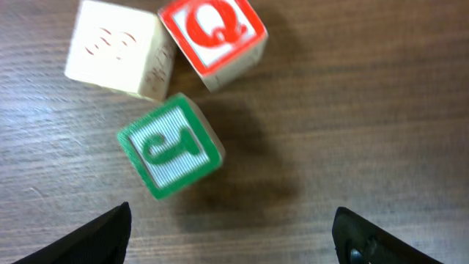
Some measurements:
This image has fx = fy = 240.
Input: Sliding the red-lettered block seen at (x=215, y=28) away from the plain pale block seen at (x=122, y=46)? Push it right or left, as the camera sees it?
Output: Right
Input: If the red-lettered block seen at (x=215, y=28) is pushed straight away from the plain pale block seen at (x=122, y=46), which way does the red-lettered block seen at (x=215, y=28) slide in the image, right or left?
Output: Right
